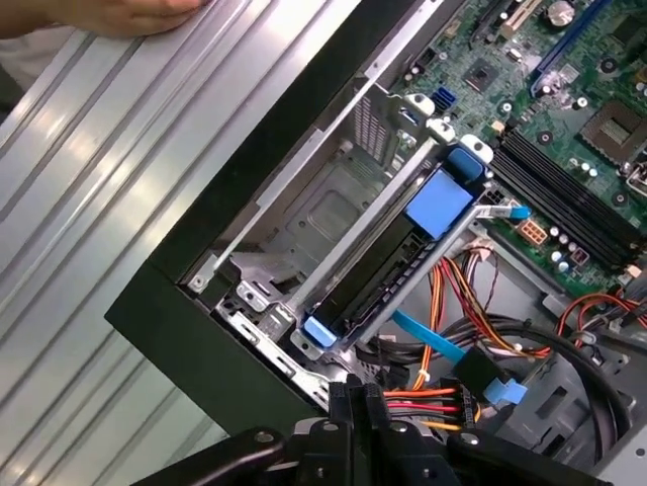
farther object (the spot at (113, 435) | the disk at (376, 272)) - The spot at (113, 435)
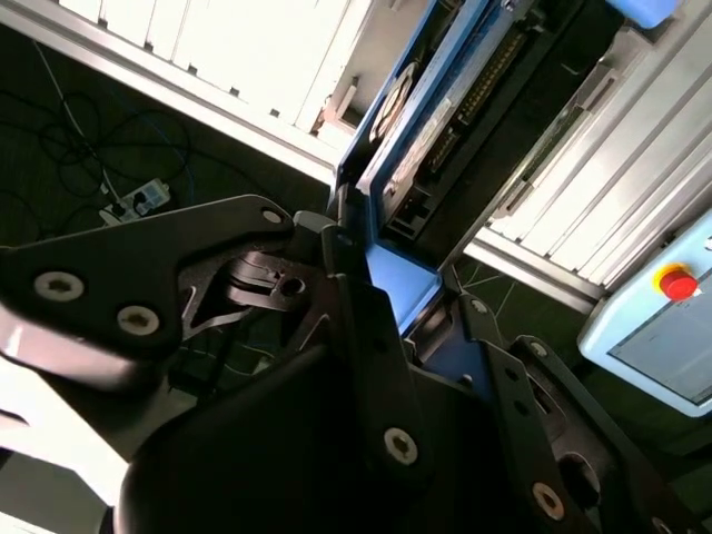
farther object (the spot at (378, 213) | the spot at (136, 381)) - The spot at (378, 213)
